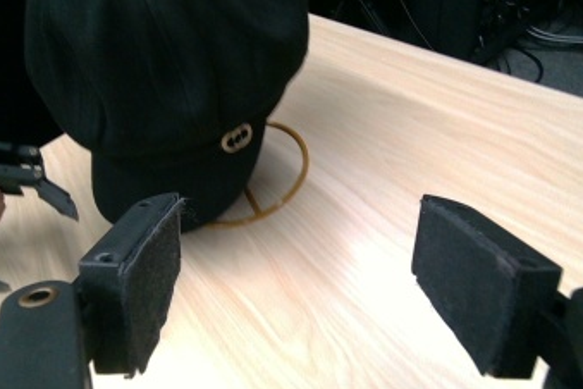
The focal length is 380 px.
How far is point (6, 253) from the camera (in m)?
0.43
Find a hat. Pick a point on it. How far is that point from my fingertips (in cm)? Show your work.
Where the fingertips would meet: pixel (290, 211), depth ≈ 11.2 cm
Hat: pixel (164, 61), depth ≈ 21.3 cm
Forward = object depth − fingertip depth = 21.3 − 11.2 = 10.1 cm
Right of the fingertips ≈ -6.4 cm
Down from the fingertips ≈ -8.0 cm
Distance = √(forward² + right² + down²) = √(10.1² + (-6.4)² + (-8.0)²) = 14.4 cm
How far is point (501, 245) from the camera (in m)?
0.07
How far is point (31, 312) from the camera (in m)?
0.06
